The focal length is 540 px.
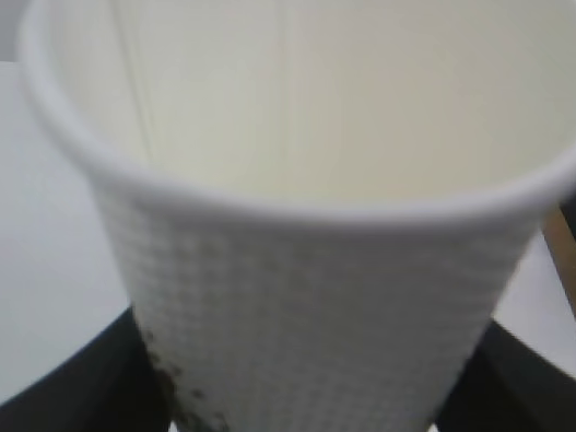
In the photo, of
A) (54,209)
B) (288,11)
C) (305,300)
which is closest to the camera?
(305,300)

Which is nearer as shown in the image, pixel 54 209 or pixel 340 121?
pixel 340 121

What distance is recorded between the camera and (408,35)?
0.11 m

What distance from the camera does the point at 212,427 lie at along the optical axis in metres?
0.09

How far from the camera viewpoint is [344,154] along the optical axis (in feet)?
0.43

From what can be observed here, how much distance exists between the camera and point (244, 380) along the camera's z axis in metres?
0.08

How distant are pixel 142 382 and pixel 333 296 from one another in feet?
0.16

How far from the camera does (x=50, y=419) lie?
73 mm

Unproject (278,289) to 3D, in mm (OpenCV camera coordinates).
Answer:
(-1, 8, 62)

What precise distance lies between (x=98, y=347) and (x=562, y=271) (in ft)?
1.05

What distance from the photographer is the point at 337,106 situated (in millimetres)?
124

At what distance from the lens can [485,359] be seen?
88 millimetres

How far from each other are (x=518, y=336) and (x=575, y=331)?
0.03 metres

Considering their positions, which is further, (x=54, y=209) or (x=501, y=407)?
(x=54, y=209)

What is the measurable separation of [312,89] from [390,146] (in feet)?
0.07

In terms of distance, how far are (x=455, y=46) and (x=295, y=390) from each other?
0.07 m

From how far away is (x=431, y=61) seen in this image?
10.7 centimetres

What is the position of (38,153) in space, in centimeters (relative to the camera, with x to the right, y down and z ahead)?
(-20.2, -5.1, 43.8)

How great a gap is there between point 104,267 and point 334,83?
258 millimetres

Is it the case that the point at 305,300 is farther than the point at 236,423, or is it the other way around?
the point at 236,423

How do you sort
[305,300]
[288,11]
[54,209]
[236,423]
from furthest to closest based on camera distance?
[54,209]
[288,11]
[236,423]
[305,300]

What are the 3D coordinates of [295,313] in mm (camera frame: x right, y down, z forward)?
(1, 12, 65)

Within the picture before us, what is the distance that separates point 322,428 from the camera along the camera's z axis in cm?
8.6
